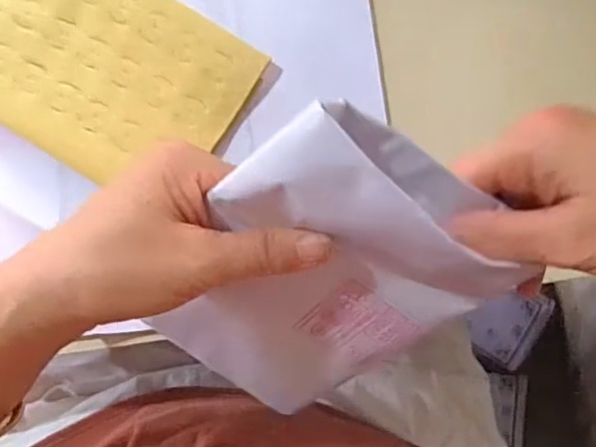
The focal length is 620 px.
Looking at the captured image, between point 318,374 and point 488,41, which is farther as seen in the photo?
point 488,41

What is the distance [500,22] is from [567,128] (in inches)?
12.16

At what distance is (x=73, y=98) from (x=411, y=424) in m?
0.36

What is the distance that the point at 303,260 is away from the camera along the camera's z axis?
0.26 m

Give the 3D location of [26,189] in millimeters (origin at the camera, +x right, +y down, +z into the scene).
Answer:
(-165, -20, 395)

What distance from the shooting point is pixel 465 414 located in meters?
0.52

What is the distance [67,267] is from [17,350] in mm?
42

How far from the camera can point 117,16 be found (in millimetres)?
416

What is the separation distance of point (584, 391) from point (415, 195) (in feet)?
2.97

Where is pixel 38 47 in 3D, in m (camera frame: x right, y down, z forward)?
(-0.164, -0.111, 0.416)

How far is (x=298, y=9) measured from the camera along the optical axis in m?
0.46

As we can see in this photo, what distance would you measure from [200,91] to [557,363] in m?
0.89

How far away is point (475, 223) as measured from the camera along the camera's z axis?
0.806ft

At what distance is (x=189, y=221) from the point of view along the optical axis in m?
0.26

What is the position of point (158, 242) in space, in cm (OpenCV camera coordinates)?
(-5.4, 0.8, 24.6)

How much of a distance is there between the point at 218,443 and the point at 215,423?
30 millimetres

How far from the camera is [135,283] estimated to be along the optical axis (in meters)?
0.25

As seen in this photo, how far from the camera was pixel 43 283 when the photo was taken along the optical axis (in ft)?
0.80

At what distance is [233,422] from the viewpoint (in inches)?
16.95
